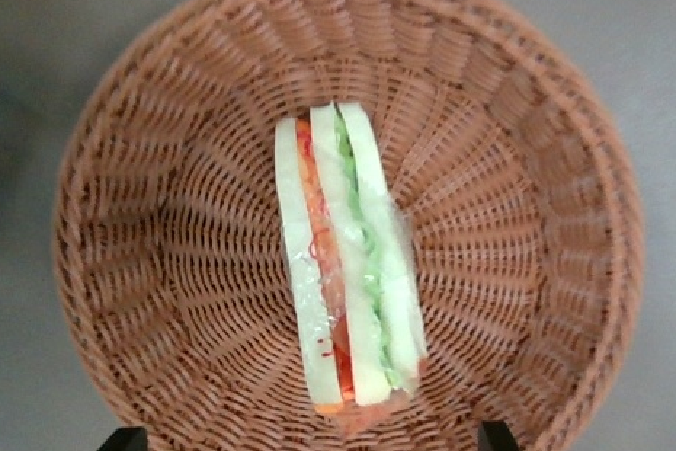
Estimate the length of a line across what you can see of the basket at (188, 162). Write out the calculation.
Actual size ≈ 28.9 cm
Opposite edges: (101, 393), (594, 97)
Size in the image = √((594 - 101)² + (393 - 97)²) = 575 px
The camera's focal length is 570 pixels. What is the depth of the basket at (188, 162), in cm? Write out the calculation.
Depth = focal length · actual size / size in the image = 570 · 28.9 / 575 = 28.6 cm
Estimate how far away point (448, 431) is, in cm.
32.9
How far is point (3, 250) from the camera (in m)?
0.34
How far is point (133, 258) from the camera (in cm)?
31.0
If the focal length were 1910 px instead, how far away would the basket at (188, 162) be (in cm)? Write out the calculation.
Depth = focal length · actual size / size in the image = 1910 · 28.9 / 575 = 96.0 cm
